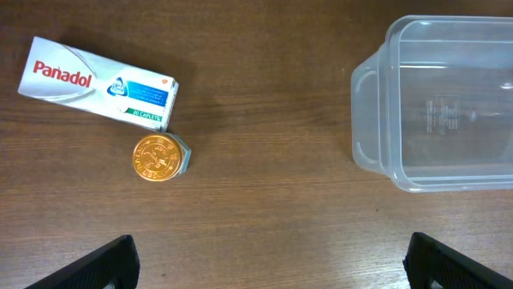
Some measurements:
Q: To hold on to the white Panadol box @ (73, 78) for as long as possible while panning, which way should the camera go, left or right?
[a] left
[b] right
A: a
Q: If the goal is to get the white Panadol box @ (73, 78) nearer the photo's vertical midline, should I tap its left or right side?
[a] right
[b] left
A: b
